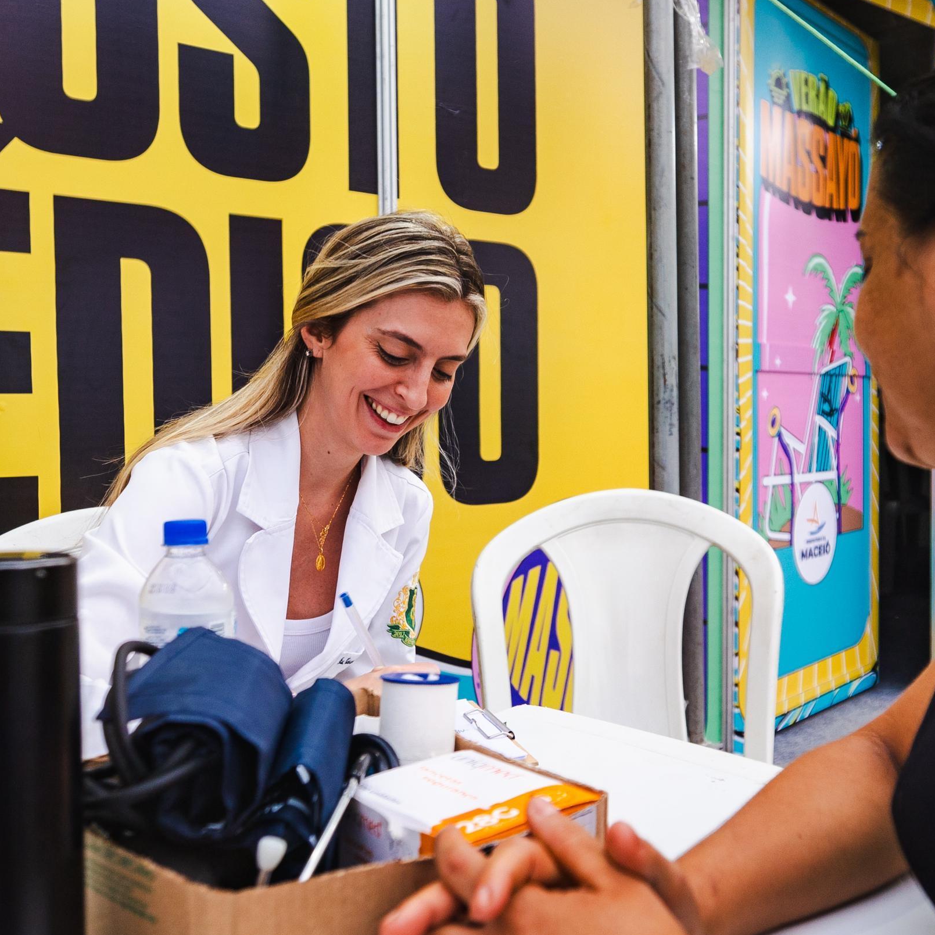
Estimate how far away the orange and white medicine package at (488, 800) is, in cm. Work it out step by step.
Endpoints: (338, 837), (606, 800)
True size: about 21.9 cm
Size in the image = sqrt((606 - 338)^2 + (837 - 800)^2) = 271 px
Focal length: about 1100 px
Distance = focal length * true size / size in the image = 1100 * 21.9 / 271 = 88.9 cm
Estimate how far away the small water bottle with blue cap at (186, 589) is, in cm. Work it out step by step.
Endpoints: (165, 521), (165, 644)
True size: about 13.1 cm
Size in the image = 644 - 521 = 123 px
Distance = focal length * true size / size in the image = 1100 * 13.1 / 123 = 117.2 cm
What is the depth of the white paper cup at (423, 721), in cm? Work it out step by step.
Endpoints: (417, 667), (417, 762)
True size: about 9.6 cm
Size in the image = 762 - 667 = 95 px
Distance = focal length * true size / size in the image = 1100 * 9.6 / 95 = 111.2 cm
